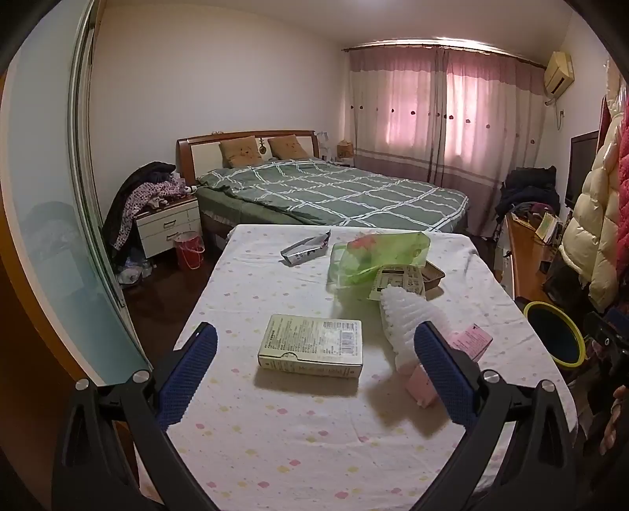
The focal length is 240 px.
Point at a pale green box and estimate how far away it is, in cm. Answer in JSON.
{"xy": [312, 346], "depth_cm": 26.6}
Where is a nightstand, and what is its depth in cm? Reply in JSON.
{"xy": [167, 228], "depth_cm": 172.4}
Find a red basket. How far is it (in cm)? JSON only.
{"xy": [190, 248], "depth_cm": 172.9}
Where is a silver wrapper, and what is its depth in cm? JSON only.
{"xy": [307, 248], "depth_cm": 50.4}
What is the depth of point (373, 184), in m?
2.087
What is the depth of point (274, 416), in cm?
21.4
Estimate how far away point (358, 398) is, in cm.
23.5
